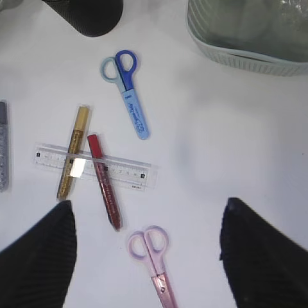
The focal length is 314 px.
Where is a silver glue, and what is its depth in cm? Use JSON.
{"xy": [0, 144], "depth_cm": 45.4}
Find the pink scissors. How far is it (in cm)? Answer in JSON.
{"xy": [155, 259], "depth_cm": 38.9}
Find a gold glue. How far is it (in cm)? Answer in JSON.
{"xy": [72, 151], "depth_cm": 42.3}
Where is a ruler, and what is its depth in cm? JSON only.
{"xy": [93, 165], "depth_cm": 41.5}
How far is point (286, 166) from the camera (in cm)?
36.4
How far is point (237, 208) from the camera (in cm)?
10.6
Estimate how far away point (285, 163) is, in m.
0.365
